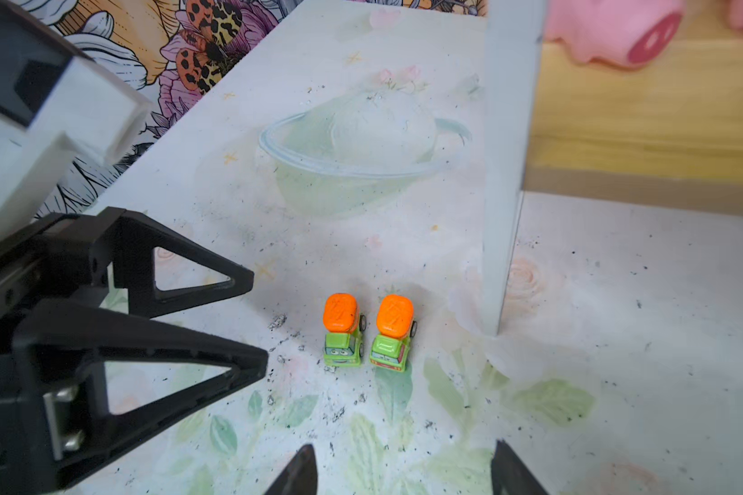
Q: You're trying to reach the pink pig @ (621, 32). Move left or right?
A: Right.
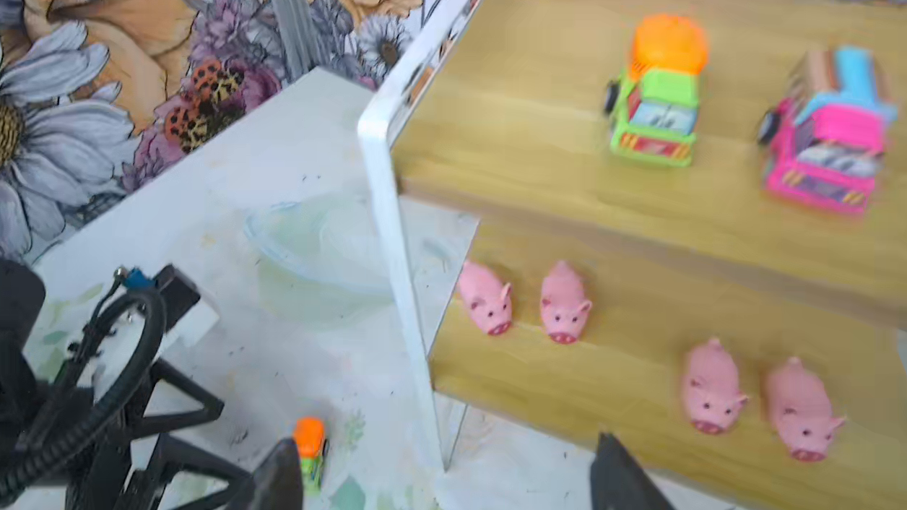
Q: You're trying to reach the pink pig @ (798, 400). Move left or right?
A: Right.
